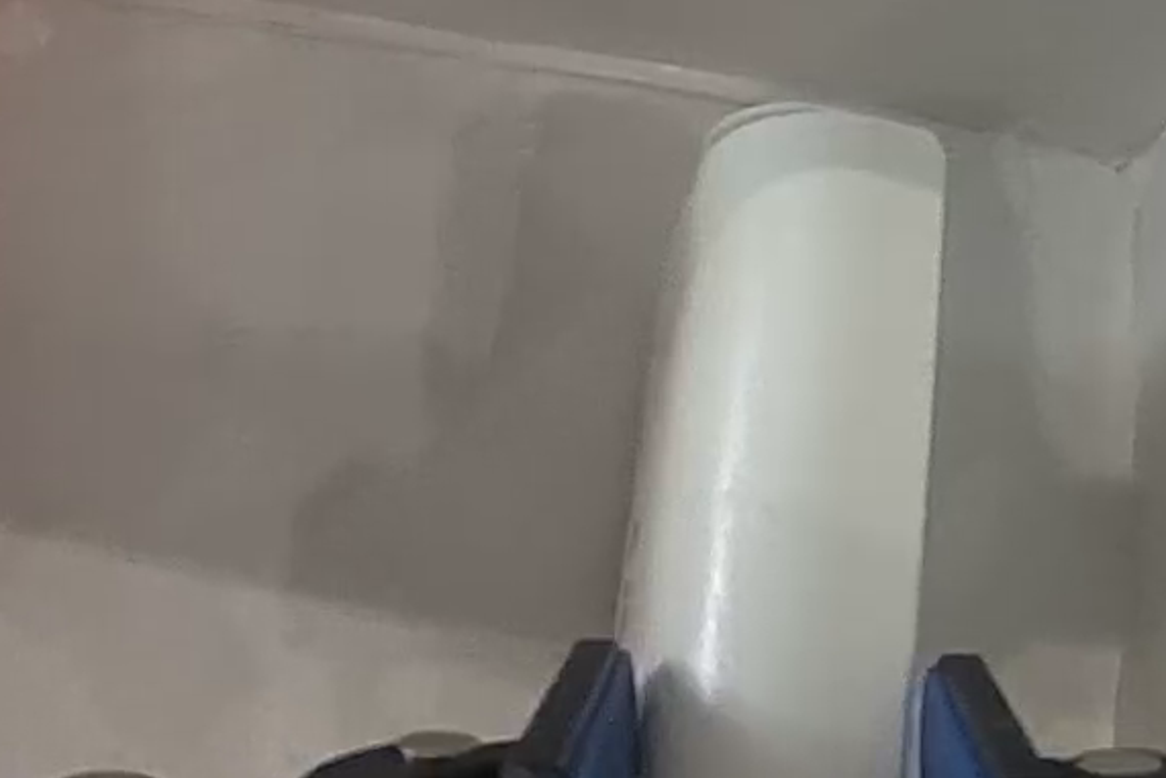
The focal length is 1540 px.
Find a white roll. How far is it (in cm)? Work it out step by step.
Pixel: (770, 597)
Opposite edges: (625, 569), (918, 607)
Size in pixels = √((918 - 625)² + (607 - 569)²) = 295 px
True size ≈ 3.1 cm
Depth = focal length · true size / size in pixels = 1540 · 3.1 / 295 = 16.2 cm
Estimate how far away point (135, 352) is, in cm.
22.0
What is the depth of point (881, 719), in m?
0.147
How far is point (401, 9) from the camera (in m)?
0.243
